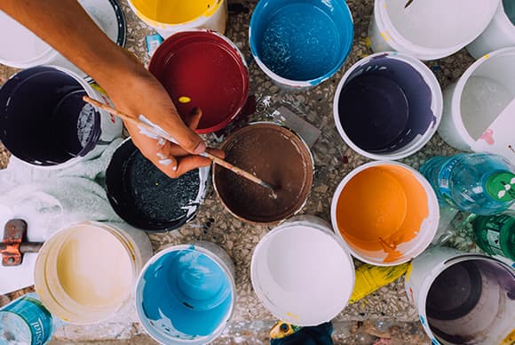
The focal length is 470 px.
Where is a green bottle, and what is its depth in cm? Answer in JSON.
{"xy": [495, 234], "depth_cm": 68.3}
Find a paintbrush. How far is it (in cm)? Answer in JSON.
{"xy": [173, 140], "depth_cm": 59.6}
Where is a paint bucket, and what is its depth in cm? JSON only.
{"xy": [91, 270], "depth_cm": 71.2}
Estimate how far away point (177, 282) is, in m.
0.735
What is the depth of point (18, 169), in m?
0.757
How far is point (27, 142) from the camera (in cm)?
69.7
